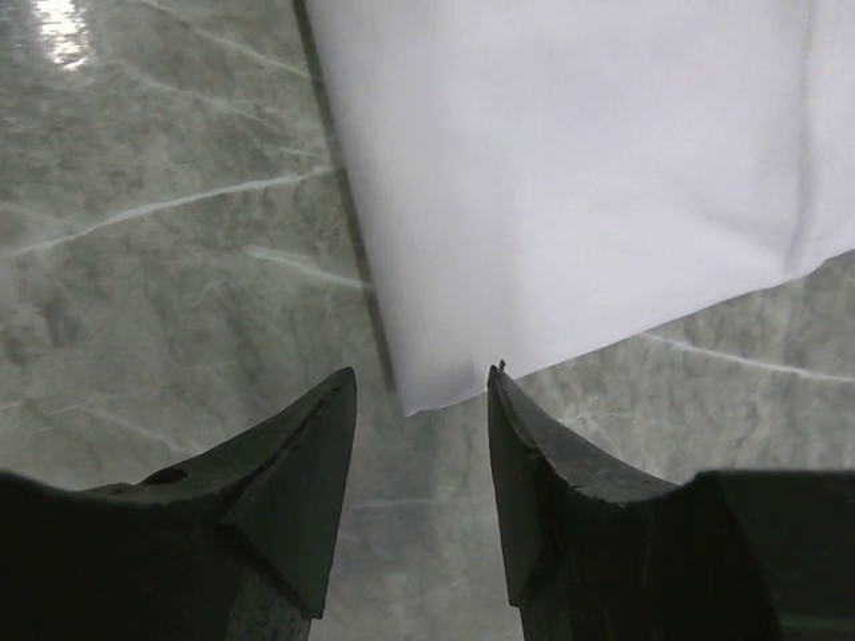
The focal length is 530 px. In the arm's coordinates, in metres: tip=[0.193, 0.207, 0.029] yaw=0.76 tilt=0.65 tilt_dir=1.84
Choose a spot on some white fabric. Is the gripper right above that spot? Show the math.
White fabric: pixel (580, 172)
Going straight down, the gripper lands at: (403, 362)
Offset right in the picture ≈ 0.054 m
Offset up in the picture ≈ 0.057 m
Picture right, in the arm's axes = (cos(yaw), sin(yaw)) = (cos(0.76), sin(0.76)) = (0.725, 0.689)
Picture up, in the arm's axes = (-sin(yaw), cos(yaw)) = (-0.689, 0.725)
Move = offset right · picture right + offset up · picture up = 0.054 · (0.725, 0.689) + 0.057 · (-0.689, 0.725) = (0.000, 0.079) m
Target = tip + move = (0.193, 0.207) + (0.000, 0.079) = (0.193, 0.286) m
Distance to move = √(0.000² + 0.079²) = 0.079 m
Lined up (within 0.02 m)? 0.079 ≥ 0.02, so no
